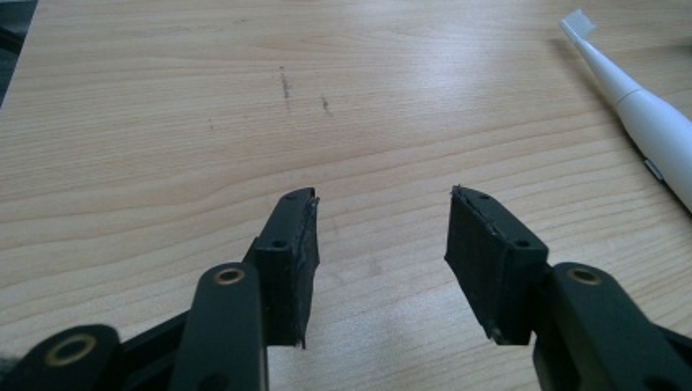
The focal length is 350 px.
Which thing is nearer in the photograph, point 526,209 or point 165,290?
point 165,290

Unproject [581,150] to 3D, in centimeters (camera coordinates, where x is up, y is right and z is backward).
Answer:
(2.4, 13.1, -19.4)

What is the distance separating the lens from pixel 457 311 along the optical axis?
140mm

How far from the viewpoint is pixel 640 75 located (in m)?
0.236

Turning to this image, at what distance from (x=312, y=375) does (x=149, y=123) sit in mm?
150

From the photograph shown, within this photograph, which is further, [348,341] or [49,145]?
[49,145]

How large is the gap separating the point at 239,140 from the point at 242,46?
0.081 m

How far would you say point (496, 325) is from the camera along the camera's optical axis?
77mm

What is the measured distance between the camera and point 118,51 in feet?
0.709

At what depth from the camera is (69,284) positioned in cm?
13.6

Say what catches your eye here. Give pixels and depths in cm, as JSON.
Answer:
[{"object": "toothbrush", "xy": [653, 121], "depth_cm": 18.6}]

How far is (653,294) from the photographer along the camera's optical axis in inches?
5.90

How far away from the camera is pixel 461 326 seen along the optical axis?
0.450ft

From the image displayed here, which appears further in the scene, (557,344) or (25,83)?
(25,83)

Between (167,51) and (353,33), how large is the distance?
12.1 cm

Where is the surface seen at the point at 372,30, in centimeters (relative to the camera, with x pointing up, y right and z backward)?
(11.4, 2.0, -24.4)

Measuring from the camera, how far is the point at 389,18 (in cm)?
25.4

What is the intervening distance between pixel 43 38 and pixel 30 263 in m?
0.160
